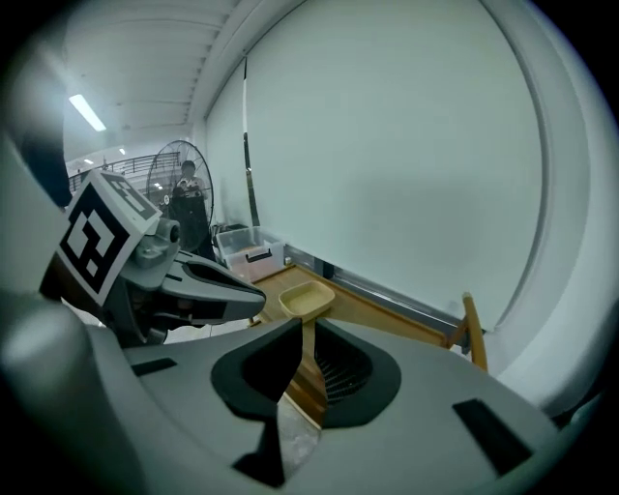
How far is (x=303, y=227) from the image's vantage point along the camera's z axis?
0.889m

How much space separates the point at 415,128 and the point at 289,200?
29.73 inches

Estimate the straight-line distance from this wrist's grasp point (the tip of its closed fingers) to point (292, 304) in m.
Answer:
0.379

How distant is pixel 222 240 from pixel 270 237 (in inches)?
19.10

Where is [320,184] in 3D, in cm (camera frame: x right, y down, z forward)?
(6.0, -31.6, 69.8)

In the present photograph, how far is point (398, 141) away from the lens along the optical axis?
39.0 cm

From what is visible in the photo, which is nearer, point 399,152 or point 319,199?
point 399,152

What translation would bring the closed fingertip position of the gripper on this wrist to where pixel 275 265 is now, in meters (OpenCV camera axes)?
(-0.238, 0.082, 0.943)

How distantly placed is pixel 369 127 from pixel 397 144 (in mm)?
132

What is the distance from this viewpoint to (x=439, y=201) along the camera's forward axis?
35.9 centimetres

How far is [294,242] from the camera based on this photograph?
1000mm

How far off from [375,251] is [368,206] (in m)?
0.190

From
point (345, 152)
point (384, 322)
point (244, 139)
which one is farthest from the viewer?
point (244, 139)

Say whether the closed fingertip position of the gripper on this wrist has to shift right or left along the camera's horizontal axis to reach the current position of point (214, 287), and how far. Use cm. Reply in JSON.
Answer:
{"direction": "left", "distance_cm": 7.7}

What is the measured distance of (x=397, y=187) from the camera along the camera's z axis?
44.7cm

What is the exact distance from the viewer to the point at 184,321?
0.097 meters

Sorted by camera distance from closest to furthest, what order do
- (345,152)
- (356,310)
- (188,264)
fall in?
(188,264) < (356,310) < (345,152)

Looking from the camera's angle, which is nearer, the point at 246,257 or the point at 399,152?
the point at 399,152

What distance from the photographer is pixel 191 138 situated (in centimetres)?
179.7

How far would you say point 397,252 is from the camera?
50.7 centimetres

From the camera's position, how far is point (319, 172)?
68.0cm

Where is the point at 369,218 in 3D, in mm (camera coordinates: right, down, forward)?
(249, -114, 561)

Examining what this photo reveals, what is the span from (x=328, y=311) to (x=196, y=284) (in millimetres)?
404

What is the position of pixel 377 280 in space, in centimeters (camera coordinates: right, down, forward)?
(30.5, 15.0, 60.1)

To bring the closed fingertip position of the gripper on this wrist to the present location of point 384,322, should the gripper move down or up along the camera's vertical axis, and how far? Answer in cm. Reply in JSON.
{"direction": "down", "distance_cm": 17.6}

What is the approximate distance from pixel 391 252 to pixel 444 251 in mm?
194

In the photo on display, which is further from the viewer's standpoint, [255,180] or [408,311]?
[255,180]
